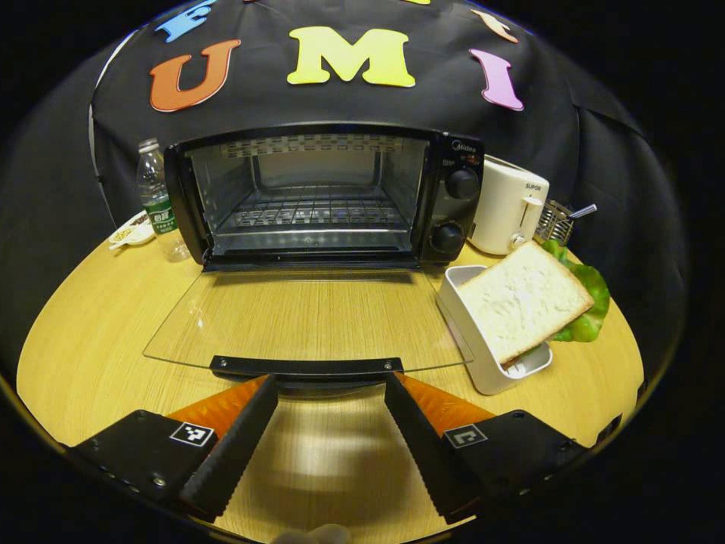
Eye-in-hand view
- the spot at <240, 137> observed depth: 16.5 centimetres
- range the spot at <401, 294> to the white toaster near <510, 206>: 21.3 centimetres
- farther of the spot at <492, 296> and the white dish near <487, 362>: the spot at <492, 296>
- the white toaster near <510, 206> distance from lens: 28.1 centimetres
- viewer distance to the spot at <401, 294>: 26.5 centimetres
